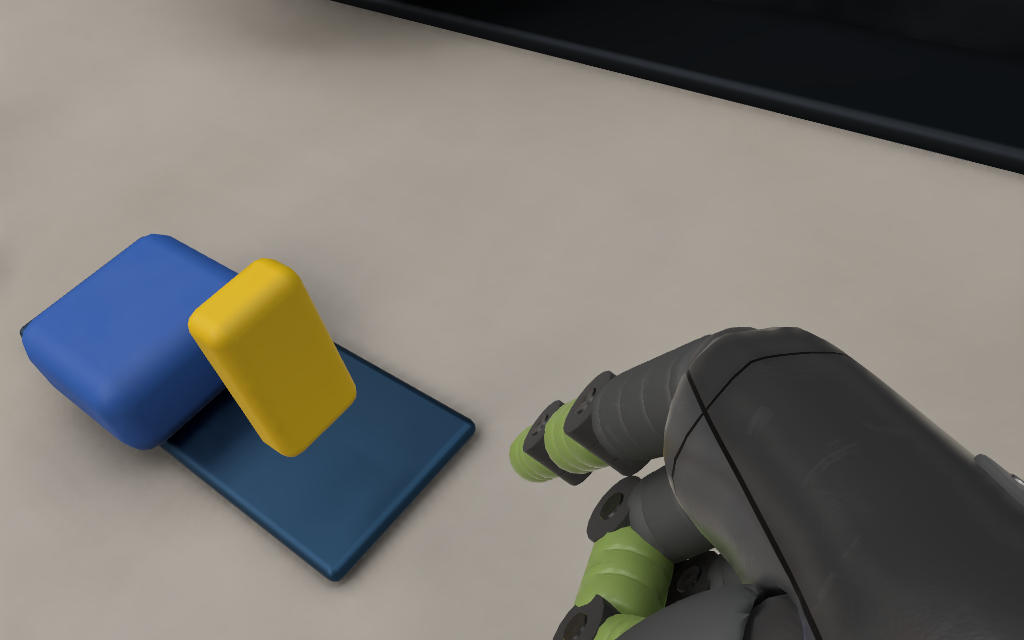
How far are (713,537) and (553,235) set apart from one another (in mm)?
314

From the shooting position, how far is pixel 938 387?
328 millimetres

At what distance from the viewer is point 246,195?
19.66 inches

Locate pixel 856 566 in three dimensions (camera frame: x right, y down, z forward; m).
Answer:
(0.033, 0.024, 0.088)

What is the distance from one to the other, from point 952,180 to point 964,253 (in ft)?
0.152

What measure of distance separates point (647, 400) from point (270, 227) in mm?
357

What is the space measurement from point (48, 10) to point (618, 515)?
741 millimetres

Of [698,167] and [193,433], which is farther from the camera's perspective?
[698,167]

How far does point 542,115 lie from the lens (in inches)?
19.50

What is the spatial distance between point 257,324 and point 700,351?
16.1 cm

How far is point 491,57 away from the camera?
0.548 metres

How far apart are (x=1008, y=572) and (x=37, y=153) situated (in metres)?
0.620

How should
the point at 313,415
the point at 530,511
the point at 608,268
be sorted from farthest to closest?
1. the point at 608,268
2. the point at 530,511
3. the point at 313,415

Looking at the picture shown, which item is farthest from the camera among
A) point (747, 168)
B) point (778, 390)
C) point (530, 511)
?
point (747, 168)

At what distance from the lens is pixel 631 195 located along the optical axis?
43.5cm

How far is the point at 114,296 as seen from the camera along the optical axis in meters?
0.379

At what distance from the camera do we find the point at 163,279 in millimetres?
380

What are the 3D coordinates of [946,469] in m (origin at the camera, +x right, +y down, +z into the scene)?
(0.047, 0.016, 0.099)

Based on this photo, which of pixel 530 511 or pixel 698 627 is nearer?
pixel 698 627

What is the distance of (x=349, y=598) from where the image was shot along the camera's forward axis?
1.042 ft

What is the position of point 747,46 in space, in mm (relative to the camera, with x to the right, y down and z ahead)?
(126, -146, 484)

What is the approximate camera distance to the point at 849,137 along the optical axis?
1.418 feet

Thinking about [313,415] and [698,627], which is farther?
[313,415]
